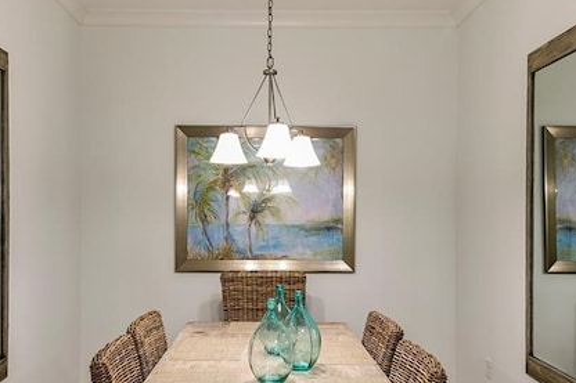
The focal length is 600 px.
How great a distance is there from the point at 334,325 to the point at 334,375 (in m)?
1.01

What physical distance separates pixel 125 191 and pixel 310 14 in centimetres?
176

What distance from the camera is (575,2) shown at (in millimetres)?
2645

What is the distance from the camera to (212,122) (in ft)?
13.7

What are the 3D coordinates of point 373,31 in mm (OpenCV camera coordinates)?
(591, -1116, 4229)

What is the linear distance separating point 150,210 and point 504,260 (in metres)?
2.32

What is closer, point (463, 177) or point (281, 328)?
point (281, 328)

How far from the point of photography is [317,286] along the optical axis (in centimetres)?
415

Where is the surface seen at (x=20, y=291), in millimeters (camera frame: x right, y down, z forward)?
(-1400, 521, 3077)

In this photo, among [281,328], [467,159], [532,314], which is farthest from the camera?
[467,159]

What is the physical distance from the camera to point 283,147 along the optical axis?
2384mm

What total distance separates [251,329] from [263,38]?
210cm

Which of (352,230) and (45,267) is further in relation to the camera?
(352,230)

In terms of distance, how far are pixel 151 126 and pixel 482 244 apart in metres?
2.32

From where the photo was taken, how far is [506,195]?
3.35m

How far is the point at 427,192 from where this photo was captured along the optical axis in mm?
4210

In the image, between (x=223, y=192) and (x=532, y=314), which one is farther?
(x=223, y=192)

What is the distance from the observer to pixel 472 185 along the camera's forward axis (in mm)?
3883

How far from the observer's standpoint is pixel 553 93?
2.80m

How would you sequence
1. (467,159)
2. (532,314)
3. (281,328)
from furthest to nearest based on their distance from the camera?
(467,159) > (532,314) > (281,328)

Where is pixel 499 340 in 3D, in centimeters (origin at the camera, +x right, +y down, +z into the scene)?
(120, 85, 341)

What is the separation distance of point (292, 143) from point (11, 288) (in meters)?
1.65

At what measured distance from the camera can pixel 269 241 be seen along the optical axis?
162 inches
